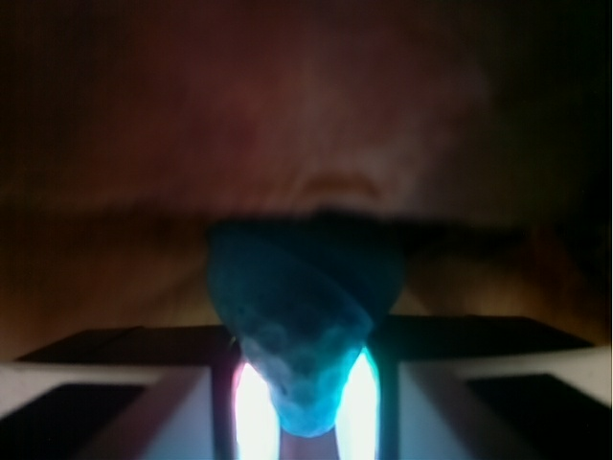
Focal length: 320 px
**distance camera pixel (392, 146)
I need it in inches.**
Around 3.5 inches.

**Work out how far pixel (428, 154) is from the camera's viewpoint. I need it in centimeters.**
Looks like 8.8 centimeters.

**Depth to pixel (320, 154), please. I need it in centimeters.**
Estimated at 8.7 centimeters.

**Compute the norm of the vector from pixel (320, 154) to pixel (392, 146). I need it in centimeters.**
Looks like 2.0 centimeters.

